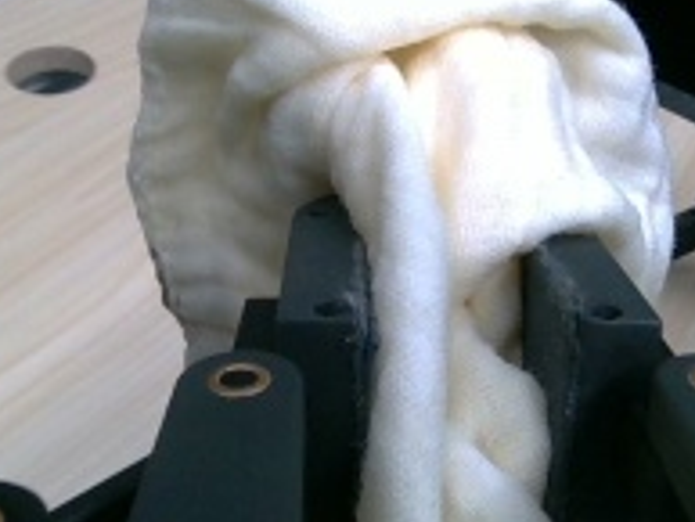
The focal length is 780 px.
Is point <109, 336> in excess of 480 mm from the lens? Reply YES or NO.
NO
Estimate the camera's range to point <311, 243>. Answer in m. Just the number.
0.089
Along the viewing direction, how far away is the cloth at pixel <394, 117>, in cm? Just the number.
8.9
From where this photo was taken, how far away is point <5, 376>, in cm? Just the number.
32.3
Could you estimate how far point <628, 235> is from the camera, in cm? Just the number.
10.1
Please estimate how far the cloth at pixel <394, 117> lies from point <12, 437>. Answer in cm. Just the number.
26.9
